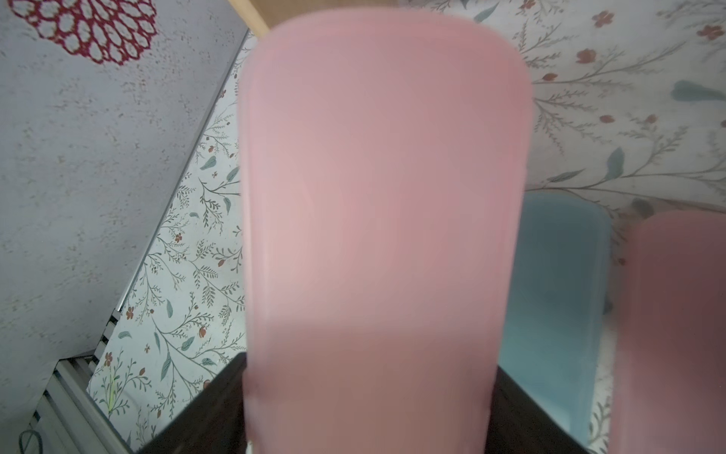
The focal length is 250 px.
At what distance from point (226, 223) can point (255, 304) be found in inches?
12.37

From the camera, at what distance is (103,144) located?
1.297 ft

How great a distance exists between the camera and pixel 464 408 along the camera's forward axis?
0.077 metres

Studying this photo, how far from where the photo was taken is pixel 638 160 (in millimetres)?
201

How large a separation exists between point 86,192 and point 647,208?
670mm

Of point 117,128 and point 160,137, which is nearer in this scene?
point 117,128

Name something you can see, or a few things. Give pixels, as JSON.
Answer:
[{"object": "pink pencil case", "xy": [385, 197]}]

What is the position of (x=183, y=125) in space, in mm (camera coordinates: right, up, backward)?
(-338, 172, -485)

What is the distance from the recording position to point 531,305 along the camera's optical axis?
0.661ft

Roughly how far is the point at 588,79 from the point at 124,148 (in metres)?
0.625

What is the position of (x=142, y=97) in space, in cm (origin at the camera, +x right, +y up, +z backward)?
(-36.4, 19.4, -42.3)

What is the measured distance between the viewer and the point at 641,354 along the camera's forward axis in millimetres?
171

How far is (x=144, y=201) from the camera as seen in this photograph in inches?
17.91

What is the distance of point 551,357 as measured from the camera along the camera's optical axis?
18.8 cm

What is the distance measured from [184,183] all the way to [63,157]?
0.494ft

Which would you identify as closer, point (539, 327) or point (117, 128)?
point (539, 327)

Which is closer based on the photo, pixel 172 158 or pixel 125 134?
pixel 125 134

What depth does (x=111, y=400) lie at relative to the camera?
341 millimetres
